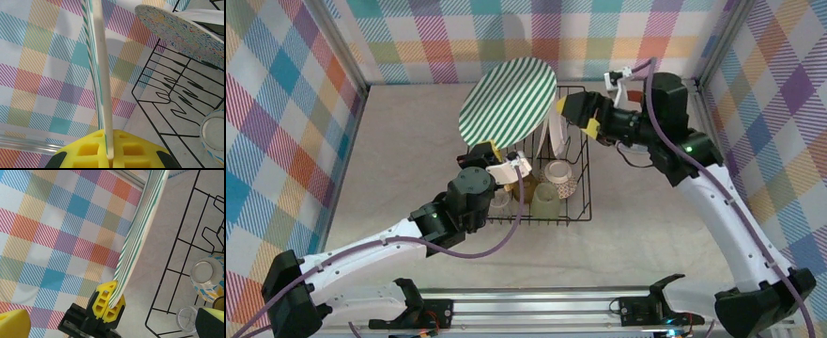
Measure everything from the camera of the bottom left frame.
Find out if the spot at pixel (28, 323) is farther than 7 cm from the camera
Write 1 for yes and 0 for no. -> 1
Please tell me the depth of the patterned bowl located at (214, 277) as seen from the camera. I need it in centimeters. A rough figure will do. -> 36 cm
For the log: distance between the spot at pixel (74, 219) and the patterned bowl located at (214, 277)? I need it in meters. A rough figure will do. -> 0.59 m
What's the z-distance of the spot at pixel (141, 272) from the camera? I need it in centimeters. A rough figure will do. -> 69 cm
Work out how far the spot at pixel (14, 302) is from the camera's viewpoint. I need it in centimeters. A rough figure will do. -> 67 cm
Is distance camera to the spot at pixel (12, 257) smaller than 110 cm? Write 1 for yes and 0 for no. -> 1
